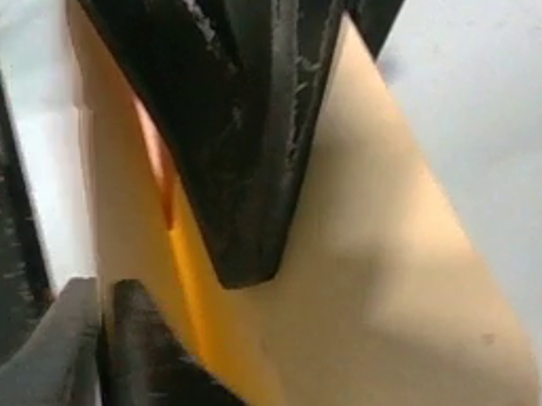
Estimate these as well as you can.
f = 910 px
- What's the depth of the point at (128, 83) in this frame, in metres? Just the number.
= 0.17
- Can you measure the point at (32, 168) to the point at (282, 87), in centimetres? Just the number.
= 42
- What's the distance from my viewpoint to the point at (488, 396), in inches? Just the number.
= 5
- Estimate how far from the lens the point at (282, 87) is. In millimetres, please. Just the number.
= 146
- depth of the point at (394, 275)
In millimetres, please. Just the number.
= 141
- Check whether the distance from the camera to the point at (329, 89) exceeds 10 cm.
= yes
